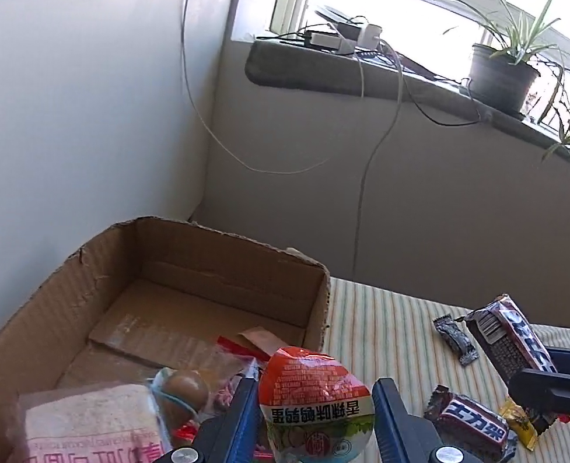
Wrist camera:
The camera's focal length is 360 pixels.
Please tell me the depth of the surface at (539, 179) as seen from the camera. Answer in a sentence.
=> In this image, the depth of the surface at (539, 179) is roughly 58.4cm.
Need depth of the round red-and-white snack pouch located at (317, 409) from the camera. Answer in a sentence.
=> The z-distance from the camera to the round red-and-white snack pouch located at (317, 409) is 10.3cm.
Let me know the depth of the cardboard box located at (231, 265). Tell me briefly.
=> The cardboard box located at (231, 265) sits 27.3cm from the camera.
camera-to-surface at (261, 260) minus camera-to-pink packet located at (91, 445)? Answer in a sentence.
=> In this image, the surface at (261, 260) is behind the pink packet located at (91, 445) by roughly 13.4cm.
